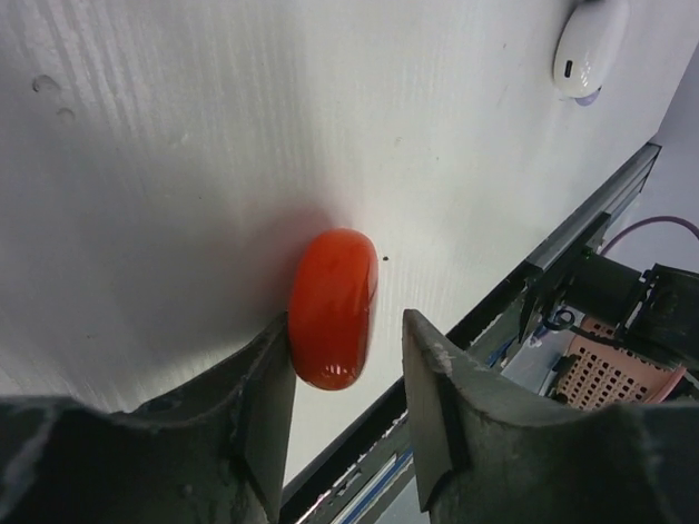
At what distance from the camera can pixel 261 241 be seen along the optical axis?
0.123m

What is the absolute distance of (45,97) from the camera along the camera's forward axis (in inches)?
2.83

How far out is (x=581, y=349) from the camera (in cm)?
81.6

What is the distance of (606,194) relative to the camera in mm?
504

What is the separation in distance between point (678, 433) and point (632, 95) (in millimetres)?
431

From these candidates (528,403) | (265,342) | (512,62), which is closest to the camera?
(528,403)

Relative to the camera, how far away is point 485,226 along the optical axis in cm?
24.7

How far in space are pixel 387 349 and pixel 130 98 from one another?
0.564 feet

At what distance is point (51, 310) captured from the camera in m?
0.088

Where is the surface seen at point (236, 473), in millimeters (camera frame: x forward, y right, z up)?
(67, -17, -33)

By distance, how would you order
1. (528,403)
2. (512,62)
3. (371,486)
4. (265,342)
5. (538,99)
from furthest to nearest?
1. (371,486)
2. (538,99)
3. (512,62)
4. (265,342)
5. (528,403)

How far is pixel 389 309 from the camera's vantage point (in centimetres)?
20.3

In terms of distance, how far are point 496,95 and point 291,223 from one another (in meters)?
0.117

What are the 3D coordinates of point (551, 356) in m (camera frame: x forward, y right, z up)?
(0.696, 0.327, -0.153)

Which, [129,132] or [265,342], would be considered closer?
[129,132]

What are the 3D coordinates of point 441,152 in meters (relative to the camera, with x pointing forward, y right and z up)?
(0.174, 0.037, 0.044)

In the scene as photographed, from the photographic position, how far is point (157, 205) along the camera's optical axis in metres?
0.095

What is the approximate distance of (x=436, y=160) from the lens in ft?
0.574

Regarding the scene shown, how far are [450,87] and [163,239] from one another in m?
0.115

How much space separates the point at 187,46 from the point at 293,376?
0.315ft

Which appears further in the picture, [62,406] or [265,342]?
[265,342]

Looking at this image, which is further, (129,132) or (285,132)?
(285,132)
